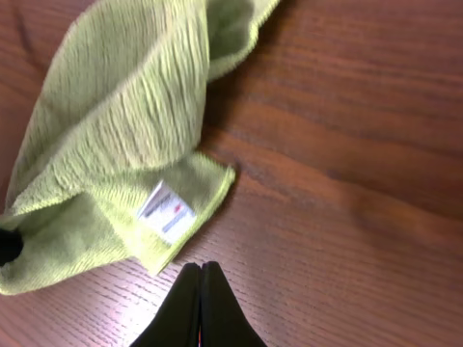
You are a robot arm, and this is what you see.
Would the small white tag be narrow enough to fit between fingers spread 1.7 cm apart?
no

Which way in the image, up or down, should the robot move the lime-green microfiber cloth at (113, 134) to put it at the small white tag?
down

